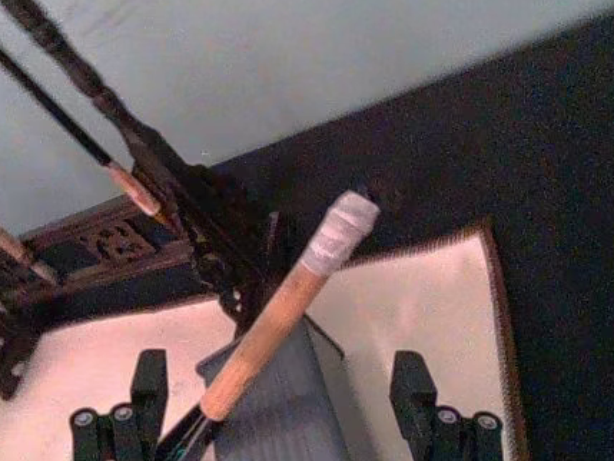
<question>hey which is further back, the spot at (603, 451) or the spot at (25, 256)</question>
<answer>the spot at (25, 256)</answer>
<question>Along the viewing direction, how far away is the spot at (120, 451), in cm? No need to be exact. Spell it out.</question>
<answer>thirteen centimetres</answer>
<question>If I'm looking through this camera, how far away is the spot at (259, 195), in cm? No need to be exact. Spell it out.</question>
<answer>forty-four centimetres</answer>
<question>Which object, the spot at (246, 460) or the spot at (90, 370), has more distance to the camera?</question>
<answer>the spot at (90, 370)</answer>
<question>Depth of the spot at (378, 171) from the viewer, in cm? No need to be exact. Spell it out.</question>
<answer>thirty-nine centimetres</answer>
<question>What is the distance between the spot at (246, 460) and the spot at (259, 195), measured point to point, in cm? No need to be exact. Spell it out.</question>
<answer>twenty-four centimetres</answer>
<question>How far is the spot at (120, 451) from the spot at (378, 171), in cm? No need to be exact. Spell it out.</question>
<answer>twenty-nine centimetres</answer>
